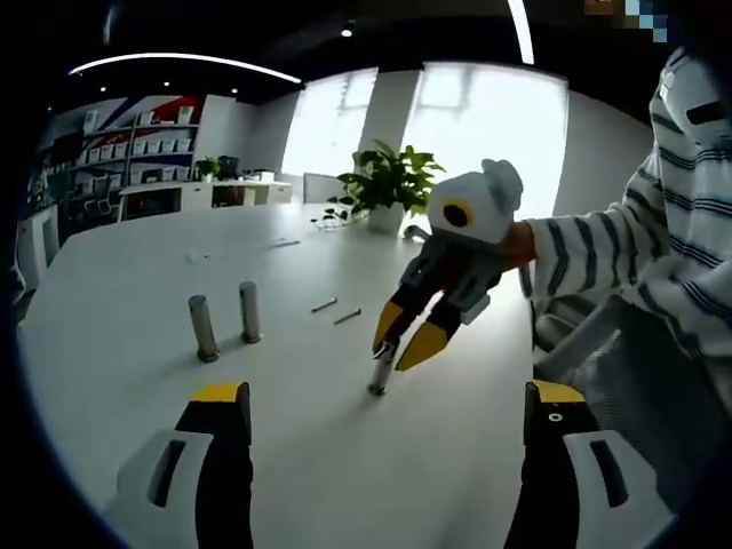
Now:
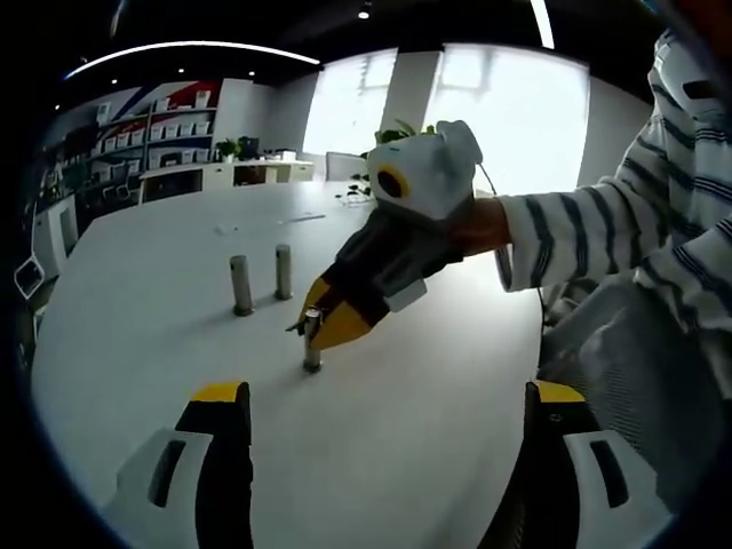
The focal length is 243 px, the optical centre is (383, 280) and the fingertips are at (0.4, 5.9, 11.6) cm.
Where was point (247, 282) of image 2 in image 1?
[209, 326]
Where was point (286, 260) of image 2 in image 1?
[251, 299]
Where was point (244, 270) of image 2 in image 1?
[204, 312]
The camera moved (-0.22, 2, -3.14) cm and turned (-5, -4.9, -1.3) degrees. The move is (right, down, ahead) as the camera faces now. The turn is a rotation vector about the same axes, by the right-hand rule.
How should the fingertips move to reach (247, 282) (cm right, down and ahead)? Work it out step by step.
In image 1: (209, 326)
Lens distortion: too large to triangulate
Estimated depth ≈ 23.1 cm
Right of the camera ≈ -14.5 cm
Down from the camera ≈ 0.2 cm
Offset = (right, down, depth) - fingertips = (-14.5, 0.2, 23.1) - (0.4, 5.9, 11.6) = (-14.9, -5.7, 11.5) cm
Would the fingertips close on that exact spot? no
